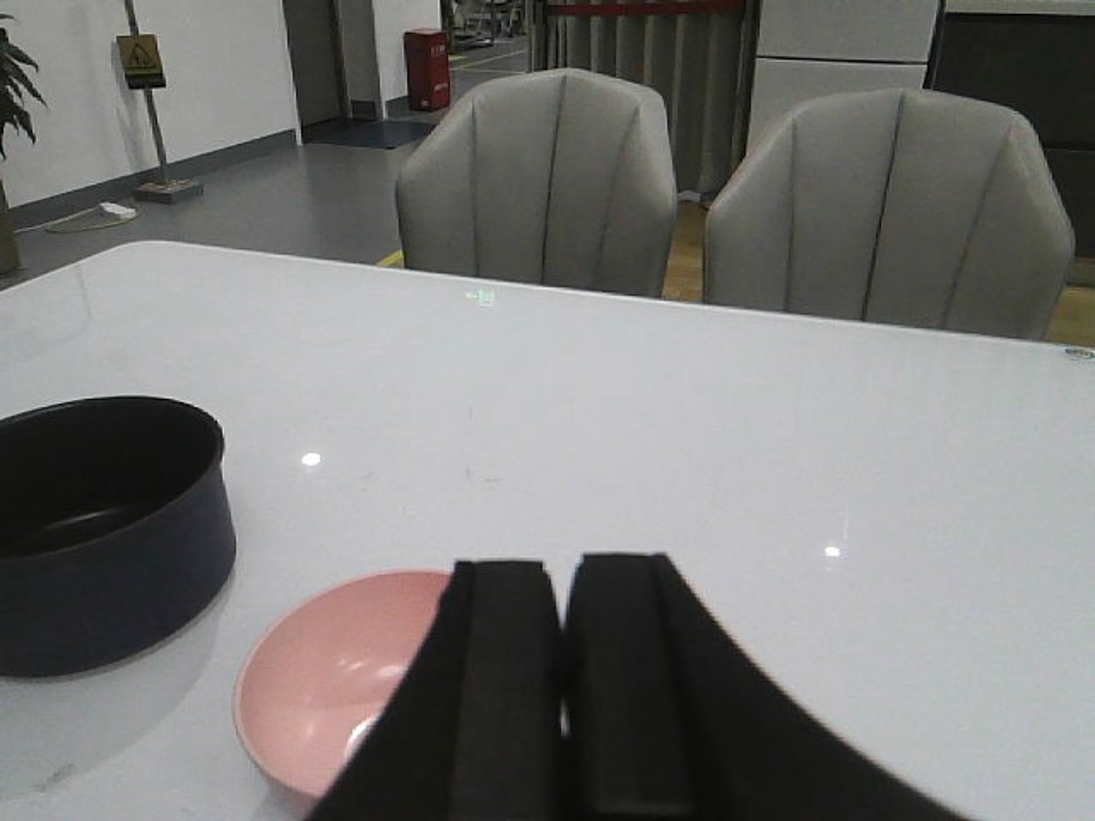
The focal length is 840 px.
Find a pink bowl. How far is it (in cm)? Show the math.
Position in the image: (325, 671)
Edges: (258, 765), (391, 574)
Size in pixels = sqrt((391 - 258)^2 + (765 - 574)^2) = 233 px
Actual size ≈ 11.4 cm
Depth = focal length * actual size / size in pixels = 840 * 11.4 / 233 = 41.1 cm
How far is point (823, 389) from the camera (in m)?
0.740
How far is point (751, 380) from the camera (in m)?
0.758
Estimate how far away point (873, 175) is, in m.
1.238
